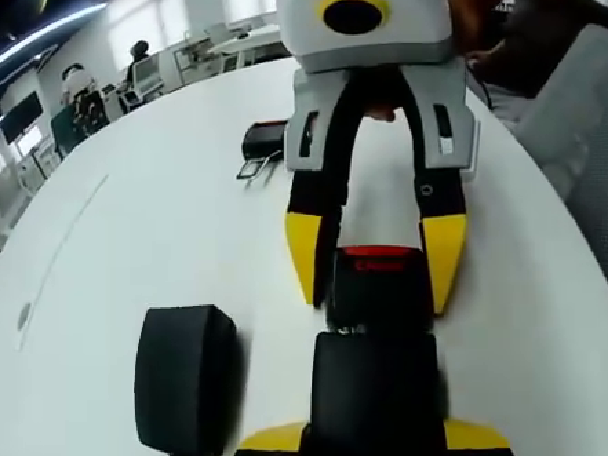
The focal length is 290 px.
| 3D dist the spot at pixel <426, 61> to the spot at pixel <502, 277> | 128 mm |
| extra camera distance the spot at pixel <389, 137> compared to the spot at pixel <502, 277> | 120 mm |
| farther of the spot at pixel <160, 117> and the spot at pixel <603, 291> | The spot at pixel <160, 117> |
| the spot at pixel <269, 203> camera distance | 220 mm |
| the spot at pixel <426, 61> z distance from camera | 117 mm |
